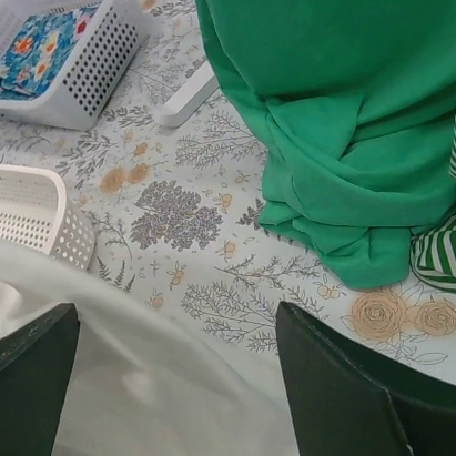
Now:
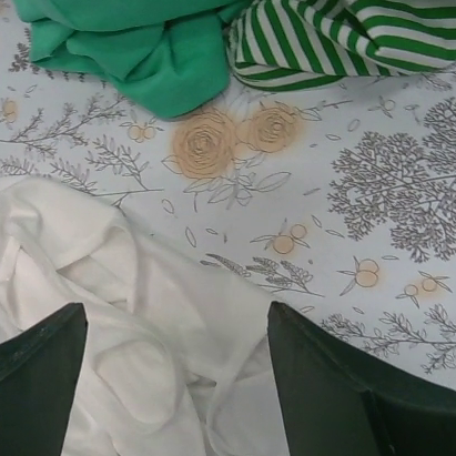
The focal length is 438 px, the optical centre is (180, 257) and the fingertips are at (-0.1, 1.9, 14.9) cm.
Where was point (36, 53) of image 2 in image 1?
[265, 219]
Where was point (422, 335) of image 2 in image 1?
out of view
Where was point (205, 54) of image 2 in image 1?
[395, 253]
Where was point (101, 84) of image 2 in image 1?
[304, 250]
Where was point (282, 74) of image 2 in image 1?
[453, 281]
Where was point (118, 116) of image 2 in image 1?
[312, 276]
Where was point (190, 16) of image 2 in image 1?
[390, 226]
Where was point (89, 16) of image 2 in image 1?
[319, 213]
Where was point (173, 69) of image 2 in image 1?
[368, 257]
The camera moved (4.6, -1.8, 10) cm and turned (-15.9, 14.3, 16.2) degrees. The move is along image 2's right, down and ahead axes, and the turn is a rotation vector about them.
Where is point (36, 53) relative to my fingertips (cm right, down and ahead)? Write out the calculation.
Same point in image 1: (265, 219)
Lens distortion: small
With the camera's turn undone = (265, 219) rotated by (15.9, -14.3, -16.2) degrees = (125, 84)
Parallax in x = 125 − 36 = 89 px
Pixels from centre = 125 − 180 = -55 px
Depth = (focal length × move right − pixels from centre × move ahead) ÷ parallax = (438 × 4.6 − (-55) × 10) ÷ 89 = (2014.8 − (-550)) ÷ 89 = 2564.8 ÷ 89 = 28.8 cm
Right of the camera ≈ -9.6 cm
Down from the camera ≈ -13.6 cm
Offset = (right, down, depth) − fingertips = (-9.6, -13.6, 28.8) − (-0.1, 1.9, 14.9) = (-9.5, -15.5, 13.9) cm
Between the fingers? no
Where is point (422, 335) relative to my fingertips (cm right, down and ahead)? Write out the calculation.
Same point in image 1: out of view, so can't triangulate
Estimated depth ≈ 22.2 cm
Right of the camera = (x − centre x) × depth ÷ focal length = (422 − 180) × 22.2 ÷ 438 = 12.3 cm
Down from the camera = (y − centre y) × depth ÷ focal length = (335 − 257) × 22.2 ÷ 438 = 4.0 cm
Offset = (right, down, depth) − fingertips = (12.3, 4.0, 22.2) − (-0.1, 1.9, 14.9) = (12.4, 2.1, 7.3) cm
Between the fingers? no
